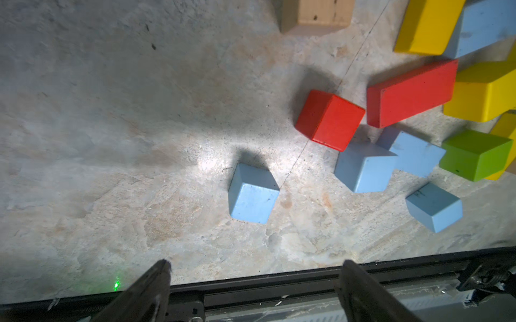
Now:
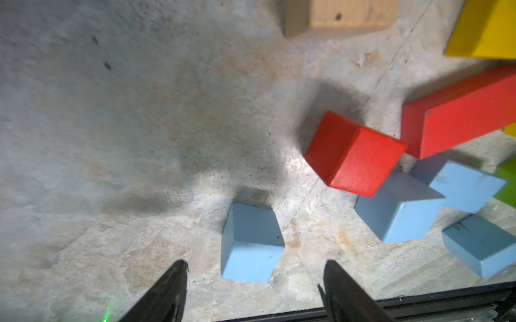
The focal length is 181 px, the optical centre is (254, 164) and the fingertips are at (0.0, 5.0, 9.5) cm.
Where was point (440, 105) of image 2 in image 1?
[391, 86]
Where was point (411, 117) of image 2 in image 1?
[372, 95]
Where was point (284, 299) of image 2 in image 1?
[278, 259]
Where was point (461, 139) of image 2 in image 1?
[409, 113]
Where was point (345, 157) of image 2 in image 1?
[322, 118]
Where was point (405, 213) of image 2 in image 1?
[368, 166]
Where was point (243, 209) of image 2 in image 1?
[247, 167]
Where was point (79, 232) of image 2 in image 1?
[113, 184]
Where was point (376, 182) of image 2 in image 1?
[346, 138]
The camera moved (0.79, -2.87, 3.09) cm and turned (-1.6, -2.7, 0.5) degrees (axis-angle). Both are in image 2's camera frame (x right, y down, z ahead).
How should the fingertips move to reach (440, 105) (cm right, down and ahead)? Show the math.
Same point in image 1: (391, 86)
Lens distortion: small
With the camera's turn undone = (391, 86) rotated by (1.6, 2.7, -0.5) degrees = (406, 75)
Disparity in x = 406 - 440 = -34 px
Pixels from centre = 406 - 254 = 152 px
Depth = (focal length × move right - pixels from centre × move ahead) / disparity = (181 × 0.79 - 152 × 3.09) / (-34) = (142.99 - 469.68) / (-34) = -326.69 / (-34) = 9.6 cm
Right of the camera ≈ 9.9 cm
Down from the camera ≈ -2.9 cm
Offset = (right, down, depth) - fingertips = (9.9, -2.9, 9.6) - (0.0, 5.0, 9.5) = (9.9, -7.9, 0.1) cm
Is that point where the fingertips would close? no
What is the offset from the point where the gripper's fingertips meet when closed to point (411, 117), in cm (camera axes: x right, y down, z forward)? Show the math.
Same point in image 1: (372, 95)
Lens distortion: small, but non-square pixels can throw off triangulation
Estimated depth ≈ 10.2 cm
Right of the camera ≈ 8.9 cm
Down from the camera ≈ -2.5 cm
Offset = (right, down, depth) - fingertips = (8.9, -2.5, 10.2) - (0.0, 5.0, 9.5) = (8.9, -7.5, 0.7) cm
Is that point where the fingertips would close? no
